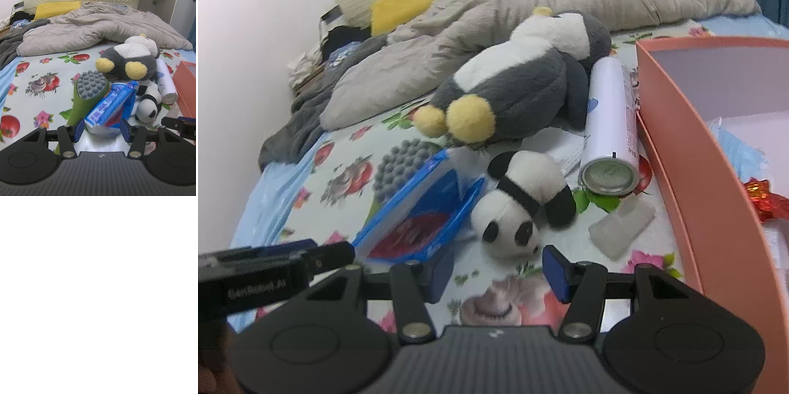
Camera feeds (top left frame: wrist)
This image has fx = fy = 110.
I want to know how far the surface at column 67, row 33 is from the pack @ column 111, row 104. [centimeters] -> 47.3 centimeters or so.
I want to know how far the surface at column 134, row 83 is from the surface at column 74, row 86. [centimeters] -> 16.8 centimeters or so.
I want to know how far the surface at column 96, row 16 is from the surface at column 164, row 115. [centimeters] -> 65.7 centimeters or so.
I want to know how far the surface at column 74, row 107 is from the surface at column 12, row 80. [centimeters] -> 29.2 centimeters or so.
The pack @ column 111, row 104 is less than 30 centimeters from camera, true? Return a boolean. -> true
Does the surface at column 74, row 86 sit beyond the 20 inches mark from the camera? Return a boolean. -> false
